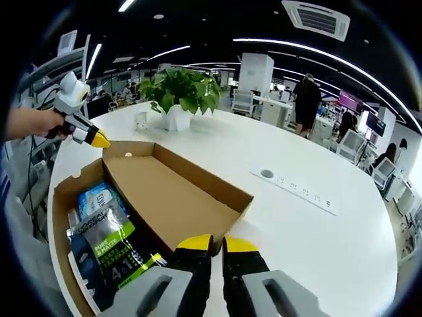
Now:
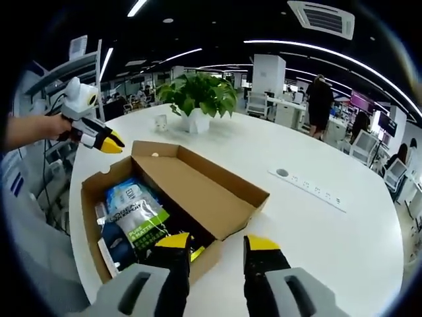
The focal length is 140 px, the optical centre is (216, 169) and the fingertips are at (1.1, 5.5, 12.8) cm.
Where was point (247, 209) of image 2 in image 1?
[229, 215]
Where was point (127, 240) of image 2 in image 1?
[93, 255]
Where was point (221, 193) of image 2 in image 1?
[200, 196]
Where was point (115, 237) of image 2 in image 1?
[82, 251]
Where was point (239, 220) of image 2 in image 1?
[220, 229]
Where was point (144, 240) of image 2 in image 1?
[110, 256]
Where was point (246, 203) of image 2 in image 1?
[228, 208]
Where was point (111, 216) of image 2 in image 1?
[79, 227]
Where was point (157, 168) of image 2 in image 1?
[128, 170]
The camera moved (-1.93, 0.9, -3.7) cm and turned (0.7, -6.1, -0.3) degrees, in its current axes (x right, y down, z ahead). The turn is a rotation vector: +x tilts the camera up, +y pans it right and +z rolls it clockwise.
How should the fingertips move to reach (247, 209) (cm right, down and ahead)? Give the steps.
In image 1: (229, 215)
Lens distortion: small
Corrected for the turn = (229, 215) rotated by (-0.7, 6.1, 0.3) degrees = (244, 218)
Shift in y = 218 − 209 = 9 px, too small to triangulate
Depth by eye ≈ 25.5 cm
Right of the camera ≈ 5.9 cm
Down from the camera ≈ 7.6 cm
Offset = (right, down, depth) − fingertips = (5.9, 7.6, 25.5) − (1.1, 5.5, 12.8) = (4.8, 2.1, 12.7) cm
Between the fingers? no
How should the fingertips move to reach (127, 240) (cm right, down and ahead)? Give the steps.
In image 1: (93, 255)
Lens distortion: too large to triangulate
Depth by eye ≈ 14.9 cm
Right of the camera ≈ -12.6 cm
Down from the camera ≈ 10.0 cm
Offset = (right, down, depth) − fingertips = (-12.6, 10.0, 14.9) − (1.1, 5.5, 12.8) = (-13.7, 4.5, 2.1) cm
Between the fingers? no
